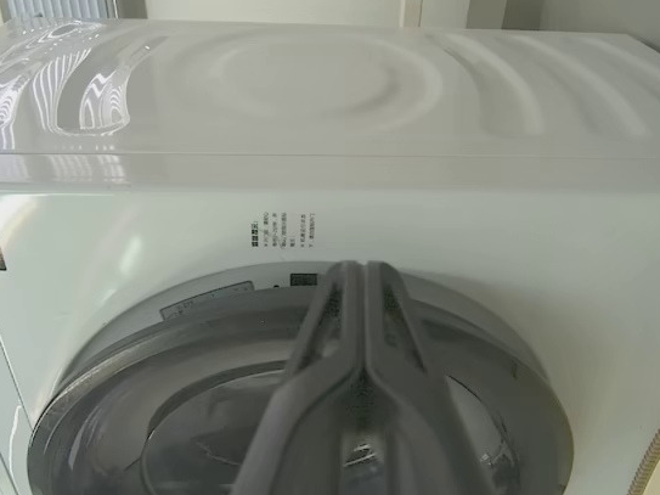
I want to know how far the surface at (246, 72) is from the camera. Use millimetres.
538 mm or so.
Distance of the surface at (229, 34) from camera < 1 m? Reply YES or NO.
YES
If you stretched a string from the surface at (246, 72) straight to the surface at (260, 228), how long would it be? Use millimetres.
Roughly 202 mm in a straight line.
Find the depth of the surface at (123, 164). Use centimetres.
Roughly 40.2 cm.
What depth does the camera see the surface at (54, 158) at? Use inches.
15.8 in from the camera.
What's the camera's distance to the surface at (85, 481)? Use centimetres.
Somewhere near 49.0 cm.
